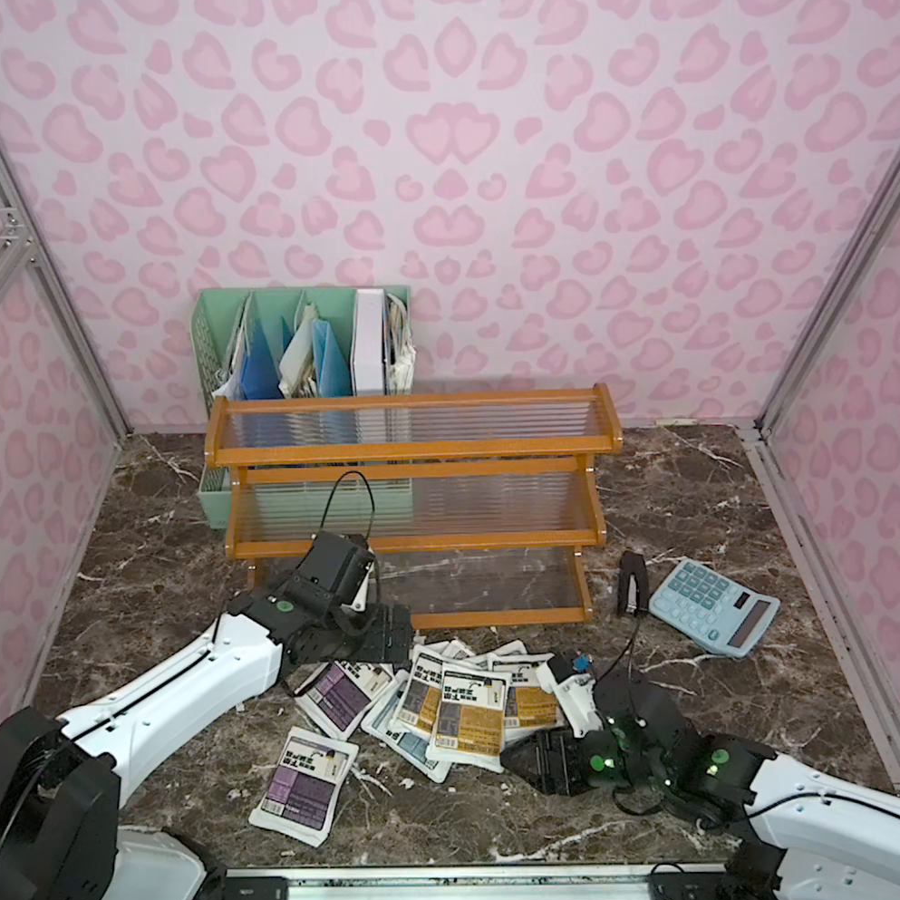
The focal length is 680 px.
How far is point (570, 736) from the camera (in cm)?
73.2
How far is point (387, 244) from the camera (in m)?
1.012
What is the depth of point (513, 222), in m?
0.993
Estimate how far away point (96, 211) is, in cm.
96.3
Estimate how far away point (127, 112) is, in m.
0.868
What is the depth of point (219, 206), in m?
0.963
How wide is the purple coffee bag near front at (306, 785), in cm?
8.9
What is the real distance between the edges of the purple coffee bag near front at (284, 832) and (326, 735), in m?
0.118
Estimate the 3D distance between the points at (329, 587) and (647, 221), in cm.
71.8
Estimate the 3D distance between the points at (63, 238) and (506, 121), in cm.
65.3
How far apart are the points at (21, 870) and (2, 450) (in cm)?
67.7
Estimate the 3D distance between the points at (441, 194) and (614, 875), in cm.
90.3
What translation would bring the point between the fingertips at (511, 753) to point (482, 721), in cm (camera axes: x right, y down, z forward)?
-3.1, -2.6, 3.3
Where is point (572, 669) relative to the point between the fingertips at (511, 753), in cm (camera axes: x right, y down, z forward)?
6.2, -11.2, -4.2
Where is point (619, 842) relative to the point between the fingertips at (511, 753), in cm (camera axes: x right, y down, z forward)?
12.5, 10.0, -1.1
